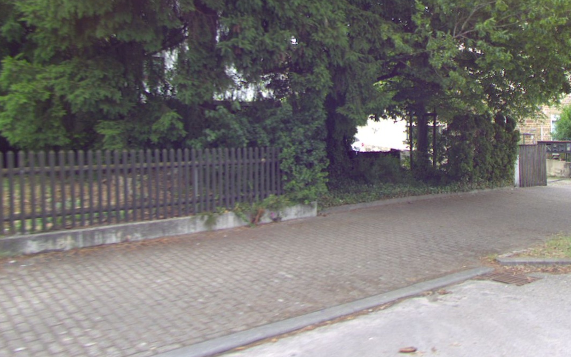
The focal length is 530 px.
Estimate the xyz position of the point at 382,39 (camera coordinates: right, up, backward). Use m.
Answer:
(1.71, 2.36, -9.11)

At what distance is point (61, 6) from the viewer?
23.4 feet

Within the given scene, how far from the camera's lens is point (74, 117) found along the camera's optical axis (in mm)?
9009

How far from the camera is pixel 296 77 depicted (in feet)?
27.1

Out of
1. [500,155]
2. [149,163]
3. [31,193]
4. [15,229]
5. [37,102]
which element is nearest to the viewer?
[15,229]

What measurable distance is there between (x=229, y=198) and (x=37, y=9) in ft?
12.7

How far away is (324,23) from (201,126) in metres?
2.59

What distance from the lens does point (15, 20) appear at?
341 inches

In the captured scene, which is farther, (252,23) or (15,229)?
(252,23)

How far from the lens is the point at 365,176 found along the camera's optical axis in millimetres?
11644

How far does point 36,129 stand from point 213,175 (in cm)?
277

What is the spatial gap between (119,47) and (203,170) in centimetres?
224

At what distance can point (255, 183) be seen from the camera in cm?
875

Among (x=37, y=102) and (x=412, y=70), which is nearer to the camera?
(x=37, y=102)

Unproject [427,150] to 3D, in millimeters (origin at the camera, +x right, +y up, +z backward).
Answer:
(3976, 768, -14651)

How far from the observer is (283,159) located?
330 inches

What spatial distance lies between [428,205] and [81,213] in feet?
21.5

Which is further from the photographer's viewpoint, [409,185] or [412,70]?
[409,185]

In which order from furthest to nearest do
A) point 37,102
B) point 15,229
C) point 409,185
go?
point 409,185 > point 37,102 > point 15,229

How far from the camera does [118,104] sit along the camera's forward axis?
7980mm

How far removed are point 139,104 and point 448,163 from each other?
7.47m

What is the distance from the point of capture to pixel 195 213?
7.58 m

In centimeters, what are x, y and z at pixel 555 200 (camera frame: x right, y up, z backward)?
(598, -47, -1162)
